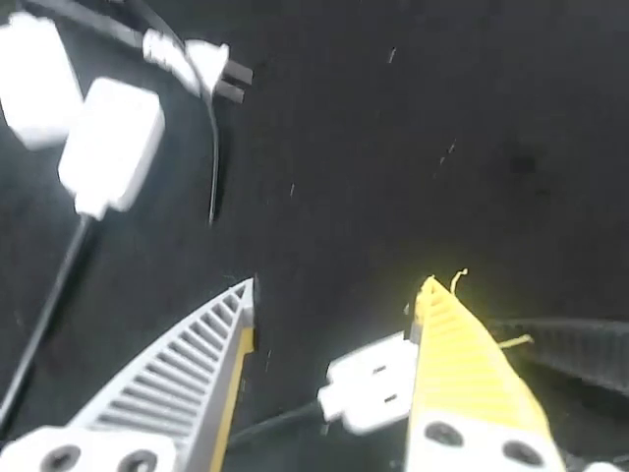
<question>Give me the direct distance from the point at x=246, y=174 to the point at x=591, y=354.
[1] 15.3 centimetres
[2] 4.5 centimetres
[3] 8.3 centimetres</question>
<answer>[1]</answer>
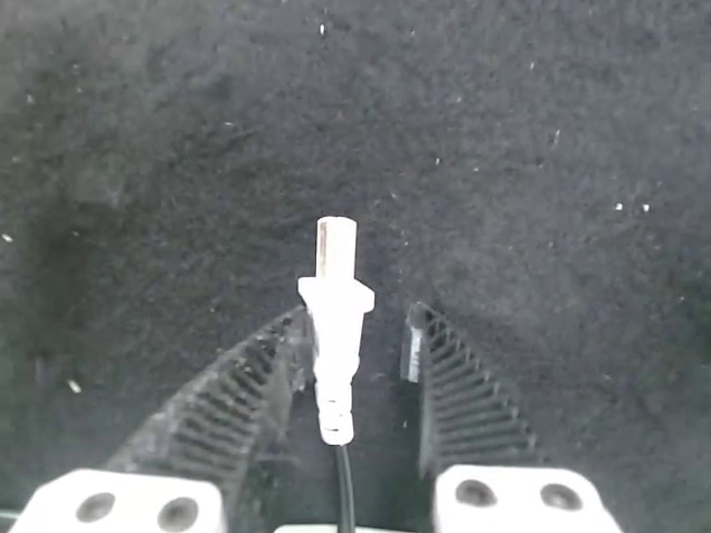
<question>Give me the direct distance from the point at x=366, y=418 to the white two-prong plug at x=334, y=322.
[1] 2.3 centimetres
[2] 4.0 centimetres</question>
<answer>[2]</answer>
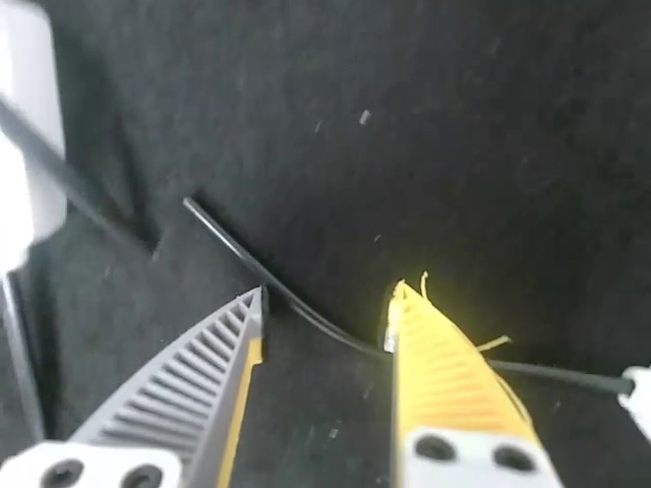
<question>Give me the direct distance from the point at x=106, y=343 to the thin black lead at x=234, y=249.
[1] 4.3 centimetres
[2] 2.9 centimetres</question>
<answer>[1]</answer>
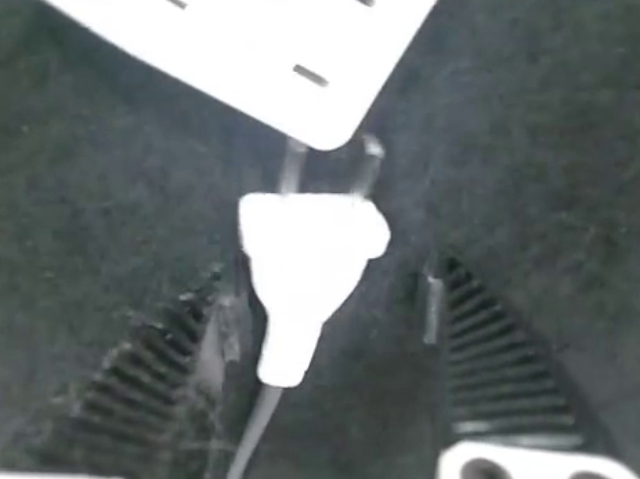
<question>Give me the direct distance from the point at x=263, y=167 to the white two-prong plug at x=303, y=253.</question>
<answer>1.7 centimetres</answer>
